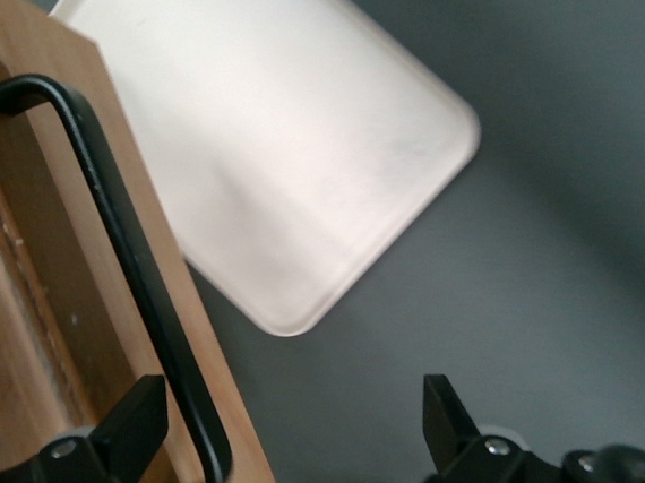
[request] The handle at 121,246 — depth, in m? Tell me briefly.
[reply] Somewhere near 0.155 m.
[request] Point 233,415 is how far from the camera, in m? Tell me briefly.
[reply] Roughly 0.223 m.
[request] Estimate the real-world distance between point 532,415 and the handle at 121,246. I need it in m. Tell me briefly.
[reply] Roughly 0.396 m in a straight line.
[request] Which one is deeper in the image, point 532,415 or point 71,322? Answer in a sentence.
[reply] I'd go with point 532,415.
